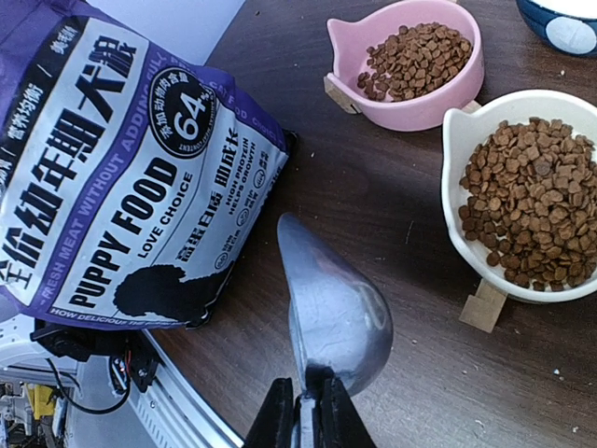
the point at 459,286 depth from viewpoint: 19.7 cm
depth of the point at 301,352: 9.3 cm
lens-to-point at 62,49 distance: 11.5 cm
depth to the point at 138,105: 15.6 cm
Distance (the point at 62,49, the point at 138,105): 5.7 cm
nearer the camera, the point at 113,242 or the point at 423,24: The point at 113,242
